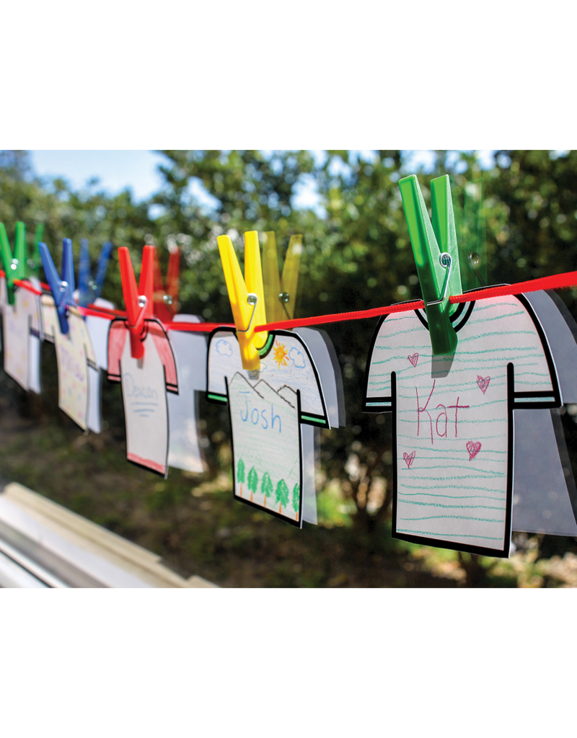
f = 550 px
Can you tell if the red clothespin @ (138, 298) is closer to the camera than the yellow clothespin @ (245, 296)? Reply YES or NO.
NO.
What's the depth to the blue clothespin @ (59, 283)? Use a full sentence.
The distance between the lens and the blue clothespin @ (59, 283) is 39.9 cm.
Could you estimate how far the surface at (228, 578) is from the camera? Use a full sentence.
Measured from the camera, the surface at (228, 578) is 57.4 cm away.
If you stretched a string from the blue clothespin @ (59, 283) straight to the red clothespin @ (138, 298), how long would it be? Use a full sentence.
The straight-line distance between the blue clothespin @ (59, 283) and the red clothespin @ (138, 298) is 8.8 cm.
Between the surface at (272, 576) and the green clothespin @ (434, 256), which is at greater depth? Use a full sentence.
Ranking the surface at (272, 576) and the green clothespin @ (434, 256) by depth, the farther comes out as the surface at (272, 576).
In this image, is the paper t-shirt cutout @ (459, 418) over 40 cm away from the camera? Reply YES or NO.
NO.
